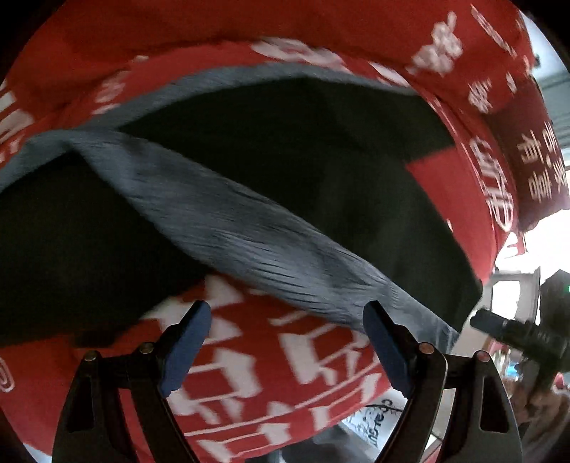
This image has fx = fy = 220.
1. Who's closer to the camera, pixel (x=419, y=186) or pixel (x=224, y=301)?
Pixel (x=224, y=301)
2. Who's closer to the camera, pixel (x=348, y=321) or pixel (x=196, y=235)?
Pixel (x=196, y=235)
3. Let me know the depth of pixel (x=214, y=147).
141 mm
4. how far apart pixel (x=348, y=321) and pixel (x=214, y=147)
163 mm
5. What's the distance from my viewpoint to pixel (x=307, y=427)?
141 mm
